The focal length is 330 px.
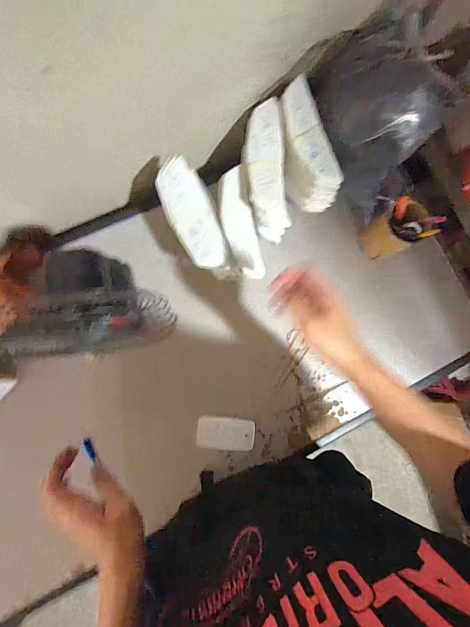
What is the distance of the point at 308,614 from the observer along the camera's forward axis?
22.1cm

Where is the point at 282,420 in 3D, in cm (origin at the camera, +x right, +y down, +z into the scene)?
(8.9, 20.1, 62.2)

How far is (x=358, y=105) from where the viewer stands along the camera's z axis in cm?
54.5

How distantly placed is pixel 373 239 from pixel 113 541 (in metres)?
0.617

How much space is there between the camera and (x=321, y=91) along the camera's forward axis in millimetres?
562

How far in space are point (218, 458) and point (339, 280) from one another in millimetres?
424

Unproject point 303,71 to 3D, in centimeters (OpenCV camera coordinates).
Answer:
(11.5, -40.6, 55.5)

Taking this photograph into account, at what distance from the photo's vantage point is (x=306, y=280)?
2.305ft

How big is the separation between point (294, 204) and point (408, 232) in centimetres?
21.3

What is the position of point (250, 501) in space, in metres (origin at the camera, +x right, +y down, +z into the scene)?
(0.027, 0.329, 0.580)

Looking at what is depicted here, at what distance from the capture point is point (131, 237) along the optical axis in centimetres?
62.8

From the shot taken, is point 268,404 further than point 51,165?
Yes

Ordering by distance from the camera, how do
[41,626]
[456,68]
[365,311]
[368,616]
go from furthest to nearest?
[41,626] → [365,311] → [456,68] → [368,616]

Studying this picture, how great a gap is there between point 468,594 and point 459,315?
2.022 feet

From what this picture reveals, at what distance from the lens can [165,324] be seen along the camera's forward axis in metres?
0.450

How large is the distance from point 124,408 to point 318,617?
0.451 meters

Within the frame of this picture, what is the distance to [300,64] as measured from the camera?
553 mm

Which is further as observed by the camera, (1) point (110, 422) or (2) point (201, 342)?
(2) point (201, 342)

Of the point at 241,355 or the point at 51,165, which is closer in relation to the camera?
the point at 51,165

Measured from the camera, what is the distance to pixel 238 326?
25.98 inches

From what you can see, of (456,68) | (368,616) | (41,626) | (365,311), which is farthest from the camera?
(41,626)

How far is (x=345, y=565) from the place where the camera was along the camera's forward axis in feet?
0.808

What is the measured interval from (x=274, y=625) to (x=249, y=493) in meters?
0.373
